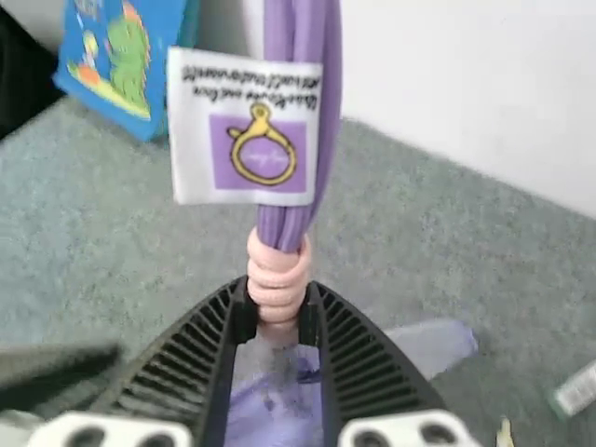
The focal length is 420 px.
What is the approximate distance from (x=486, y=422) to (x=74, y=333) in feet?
1.172

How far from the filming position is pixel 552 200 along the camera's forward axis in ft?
1.418

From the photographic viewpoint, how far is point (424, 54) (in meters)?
0.410

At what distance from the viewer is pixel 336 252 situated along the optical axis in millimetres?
414

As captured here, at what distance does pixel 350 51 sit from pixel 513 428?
38.4cm

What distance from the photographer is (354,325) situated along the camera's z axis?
4.35 inches

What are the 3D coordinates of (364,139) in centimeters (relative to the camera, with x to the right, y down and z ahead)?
(6.9, -10.2, 50.3)

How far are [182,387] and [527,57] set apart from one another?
38.5 cm

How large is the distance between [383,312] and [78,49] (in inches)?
19.63

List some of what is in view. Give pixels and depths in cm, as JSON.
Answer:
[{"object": "blue picture card", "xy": [126, 56], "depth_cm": 50.0}, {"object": "pink coil", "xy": [277, 270], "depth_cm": 10.3}]

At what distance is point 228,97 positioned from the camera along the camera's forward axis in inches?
3.17

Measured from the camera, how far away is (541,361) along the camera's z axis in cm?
34.0

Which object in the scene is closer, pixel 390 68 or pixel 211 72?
pixel 211 72

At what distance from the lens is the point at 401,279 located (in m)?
0.392

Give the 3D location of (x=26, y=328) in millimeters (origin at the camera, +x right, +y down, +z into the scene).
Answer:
(-261, 97, 391)

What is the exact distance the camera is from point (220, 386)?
3.66 inches

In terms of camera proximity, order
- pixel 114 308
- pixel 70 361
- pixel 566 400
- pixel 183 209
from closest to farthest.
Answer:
pixel 70 361 < pixel 566 400 < pixel 114 308 < pixel 183 209

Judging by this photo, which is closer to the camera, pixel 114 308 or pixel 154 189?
pixel 114 308
